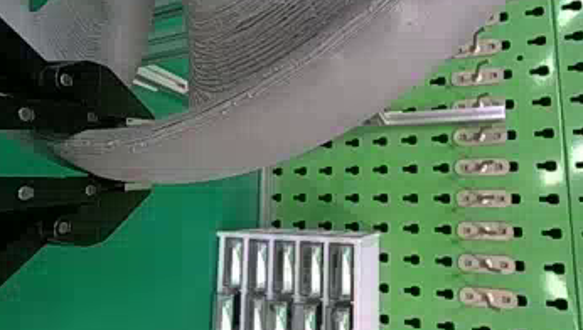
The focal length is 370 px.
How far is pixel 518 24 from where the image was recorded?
546mm

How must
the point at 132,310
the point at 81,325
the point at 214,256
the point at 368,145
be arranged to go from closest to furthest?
the point at 81,325 → the point at 132,310 → the point at 214,256 → the point at 368,145

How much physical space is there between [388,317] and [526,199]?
284 mm

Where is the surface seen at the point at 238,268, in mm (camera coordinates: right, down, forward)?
(-76, 149, 528)

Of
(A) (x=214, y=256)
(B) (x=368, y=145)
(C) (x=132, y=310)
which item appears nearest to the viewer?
(C) (x=132, y=310)

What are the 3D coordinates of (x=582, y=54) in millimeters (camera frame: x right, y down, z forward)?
(420, -159, 508)

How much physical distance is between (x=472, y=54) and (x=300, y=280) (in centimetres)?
44.0

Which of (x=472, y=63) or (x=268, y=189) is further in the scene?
(x=268, y=189)

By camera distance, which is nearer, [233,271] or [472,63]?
[233,271]

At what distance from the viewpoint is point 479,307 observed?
542 mm

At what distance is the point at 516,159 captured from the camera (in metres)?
0.535

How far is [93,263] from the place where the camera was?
1.148 feet

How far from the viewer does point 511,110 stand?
0.542 meters

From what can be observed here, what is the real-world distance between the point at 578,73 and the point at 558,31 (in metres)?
0.070

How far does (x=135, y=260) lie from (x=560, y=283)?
0.559 metres

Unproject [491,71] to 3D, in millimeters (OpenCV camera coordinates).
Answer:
(312, -146, 557)

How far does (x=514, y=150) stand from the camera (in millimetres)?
537

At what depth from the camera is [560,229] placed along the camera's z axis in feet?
1.670

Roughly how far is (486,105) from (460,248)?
8.91 inches

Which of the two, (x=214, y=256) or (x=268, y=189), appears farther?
(x=268, y=189)

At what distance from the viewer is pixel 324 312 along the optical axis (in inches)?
18.90

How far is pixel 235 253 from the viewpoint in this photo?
0.531m

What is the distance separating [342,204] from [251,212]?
160 mm
